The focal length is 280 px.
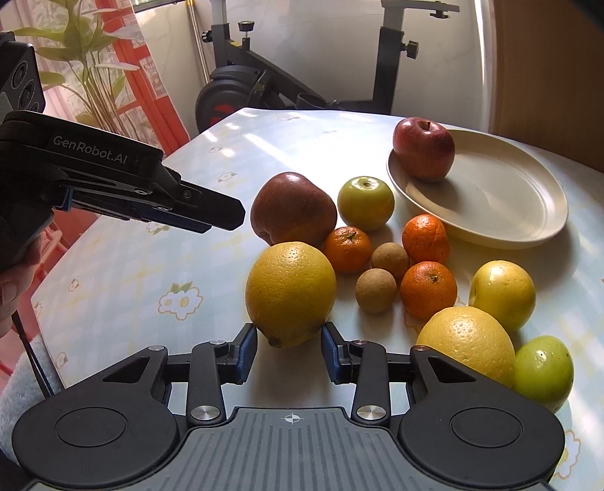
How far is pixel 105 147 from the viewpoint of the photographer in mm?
87

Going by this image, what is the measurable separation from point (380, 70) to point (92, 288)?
810mm

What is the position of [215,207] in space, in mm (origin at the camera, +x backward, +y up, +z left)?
(-147, 31, 41)

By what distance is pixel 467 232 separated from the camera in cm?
17.7

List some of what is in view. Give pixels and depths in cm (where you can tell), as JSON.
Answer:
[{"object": "large yellow citrus", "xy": [290, 292], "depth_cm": 12.7}, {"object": "green apple", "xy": [365, 203], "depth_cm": 20.9}, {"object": "cream plate", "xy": [502, 200], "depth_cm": 21.6}, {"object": "exercise bike", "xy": [245, 94], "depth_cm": 86.8}, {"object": "green fruit", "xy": [543, 368]}, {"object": "yellow apple", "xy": [504, 289], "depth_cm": 13.1}]

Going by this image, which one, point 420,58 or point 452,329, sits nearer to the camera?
point 452,329

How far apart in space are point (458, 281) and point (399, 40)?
69.4 centimetres

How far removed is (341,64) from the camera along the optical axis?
2.907 ft

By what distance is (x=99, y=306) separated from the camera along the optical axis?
0.819 feet

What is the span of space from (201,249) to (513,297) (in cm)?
26.3

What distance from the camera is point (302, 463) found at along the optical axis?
4.4cm

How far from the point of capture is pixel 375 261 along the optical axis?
0.633ft

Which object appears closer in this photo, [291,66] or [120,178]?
[120,178]

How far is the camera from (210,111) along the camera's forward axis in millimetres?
1001

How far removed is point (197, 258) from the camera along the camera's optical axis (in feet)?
0.855

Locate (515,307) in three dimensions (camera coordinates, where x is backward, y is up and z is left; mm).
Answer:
(-126, -25, -132)

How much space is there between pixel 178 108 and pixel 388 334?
1.320m

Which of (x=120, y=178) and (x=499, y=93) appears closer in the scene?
(x=120, y=178)
